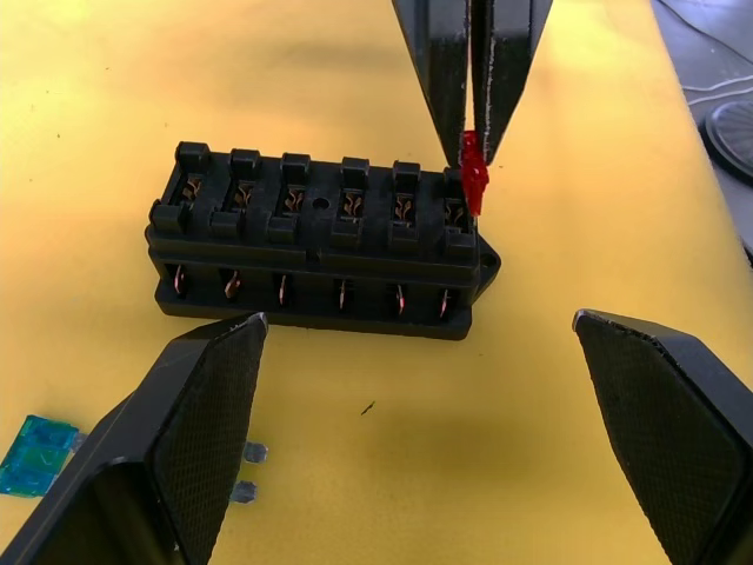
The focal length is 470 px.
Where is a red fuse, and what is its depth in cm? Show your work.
Position in the image: (473, 174)
Edge pixels: (471, 130), (478, 216)
Size in the image = √((478 − 471)² + (216 − 130)²) = 86 px
Physical size ≈ 2.3 cm
Distance from the camera = focal length × physical size / size in the image = 470 × 2.3 / 86 = 12.6 cm
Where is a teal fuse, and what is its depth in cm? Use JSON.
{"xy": [37, 451], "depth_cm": 11.4}
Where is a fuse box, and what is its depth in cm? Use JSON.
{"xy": [318, 241], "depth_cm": 12.9}
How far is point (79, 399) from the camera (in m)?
0.131
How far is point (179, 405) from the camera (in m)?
0.064
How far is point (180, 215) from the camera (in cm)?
12.8
